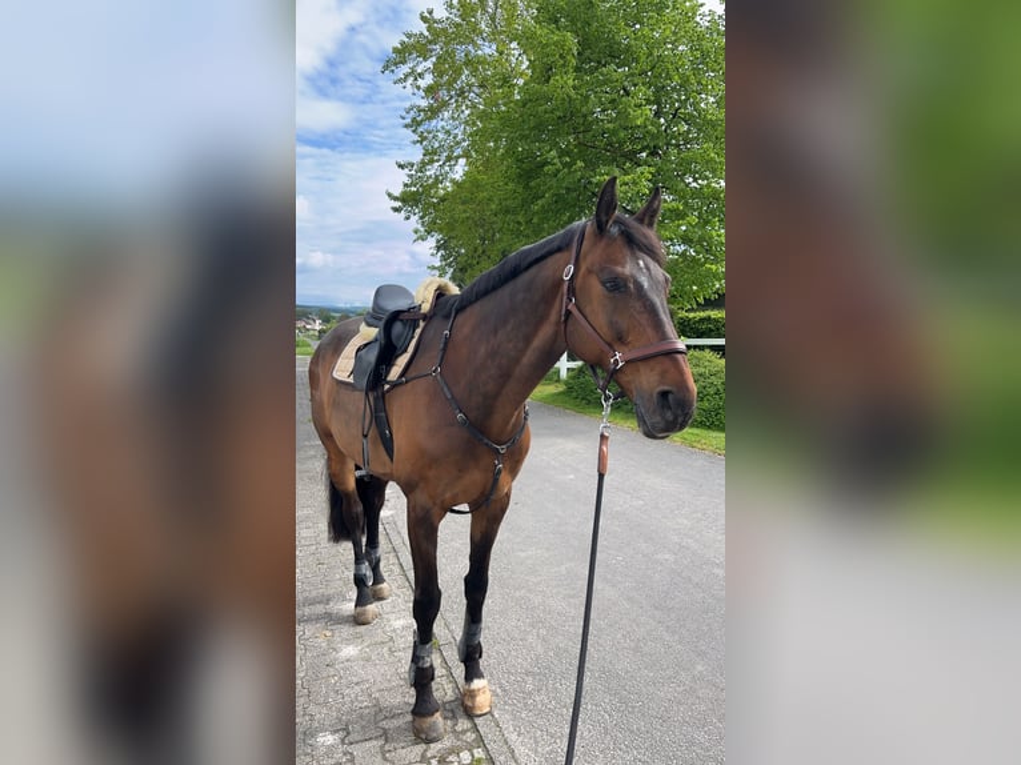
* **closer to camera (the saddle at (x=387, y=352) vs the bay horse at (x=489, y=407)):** The bay horse.
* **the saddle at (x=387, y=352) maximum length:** 0.97 m.
